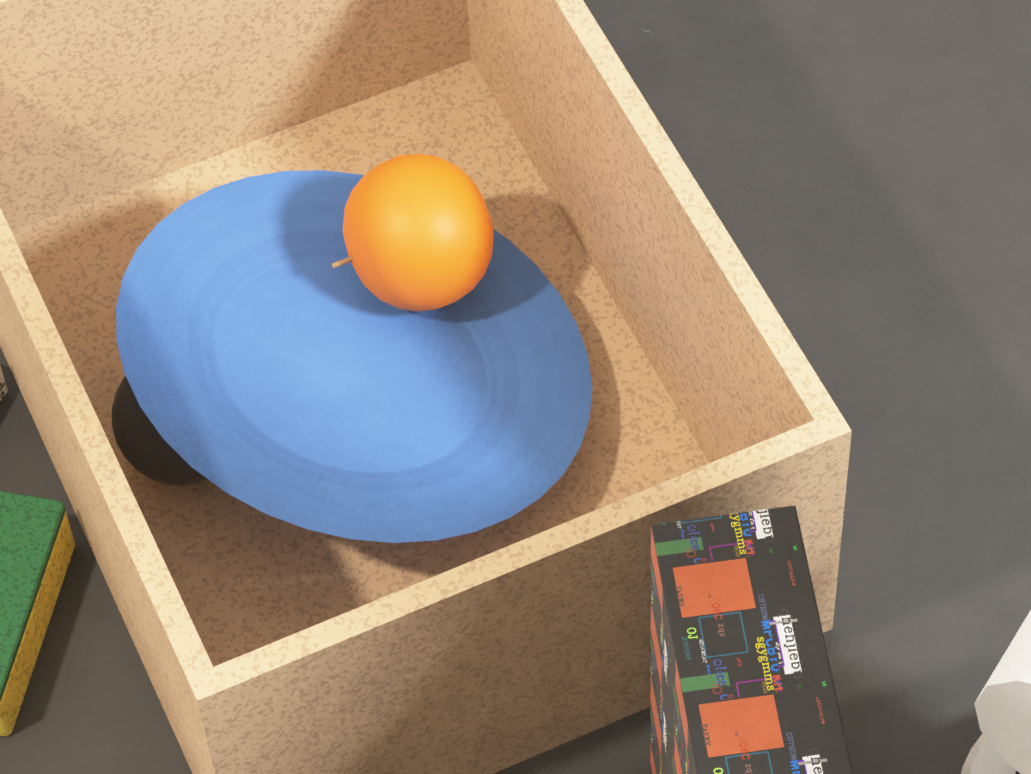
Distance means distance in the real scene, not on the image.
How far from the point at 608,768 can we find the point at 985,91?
1.451 feet

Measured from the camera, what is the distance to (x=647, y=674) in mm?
1462

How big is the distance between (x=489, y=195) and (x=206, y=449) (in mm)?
254

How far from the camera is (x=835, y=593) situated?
1.481 metres

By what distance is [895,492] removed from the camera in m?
1.549

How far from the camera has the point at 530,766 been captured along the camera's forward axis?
1.474 metres

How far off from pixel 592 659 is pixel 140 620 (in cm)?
20.2

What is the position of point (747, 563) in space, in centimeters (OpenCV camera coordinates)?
(9.3, 7.1, 128.8)

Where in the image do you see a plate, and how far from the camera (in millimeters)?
(346,370), 1541 millimeters

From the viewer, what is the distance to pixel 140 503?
5.108ft

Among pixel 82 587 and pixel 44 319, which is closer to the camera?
pixel 44 319

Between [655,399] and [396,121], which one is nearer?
[655,399]

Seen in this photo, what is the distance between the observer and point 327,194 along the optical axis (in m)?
1.601

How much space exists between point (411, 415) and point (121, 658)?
17.9 cm

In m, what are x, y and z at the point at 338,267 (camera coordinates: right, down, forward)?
(-0.087, -0.059, 1.584)

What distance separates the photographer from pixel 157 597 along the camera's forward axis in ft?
4.374

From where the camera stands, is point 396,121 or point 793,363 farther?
point 396,121

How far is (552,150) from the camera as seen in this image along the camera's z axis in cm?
161.8
